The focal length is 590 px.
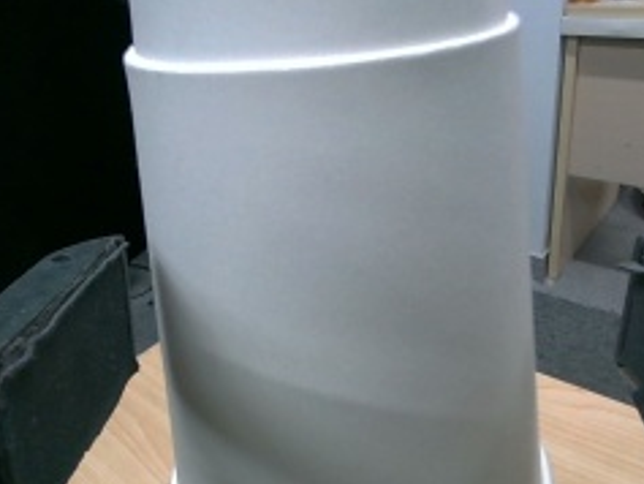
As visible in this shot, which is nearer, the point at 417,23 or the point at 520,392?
the point at 417,23

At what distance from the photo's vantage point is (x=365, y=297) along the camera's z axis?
0.283ft

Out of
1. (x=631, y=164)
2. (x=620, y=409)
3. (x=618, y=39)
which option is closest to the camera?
(x=620, y=409)

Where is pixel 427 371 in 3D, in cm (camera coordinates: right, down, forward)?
(1.6, 2.0, 9.2)

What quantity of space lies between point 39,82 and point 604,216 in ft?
5.452

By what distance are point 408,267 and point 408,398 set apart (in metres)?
0.022

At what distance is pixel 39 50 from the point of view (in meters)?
1.207

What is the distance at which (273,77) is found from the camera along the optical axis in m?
0.076

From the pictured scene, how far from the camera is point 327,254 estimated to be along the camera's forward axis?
0.275 feet

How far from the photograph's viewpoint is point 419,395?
0.093 metres

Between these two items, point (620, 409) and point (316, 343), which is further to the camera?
point (620, 409)

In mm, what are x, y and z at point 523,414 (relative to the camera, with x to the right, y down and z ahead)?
(37, 32, 110)

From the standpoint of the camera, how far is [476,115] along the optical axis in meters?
0.084

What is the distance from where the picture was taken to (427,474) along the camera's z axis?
0.322 ft

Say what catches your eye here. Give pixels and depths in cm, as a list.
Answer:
- top cup (341, 256): 8.4 cm

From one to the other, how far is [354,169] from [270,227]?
1.5 cm

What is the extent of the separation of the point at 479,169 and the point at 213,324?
4.8 cm

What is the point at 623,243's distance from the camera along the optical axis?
1758 millimetres
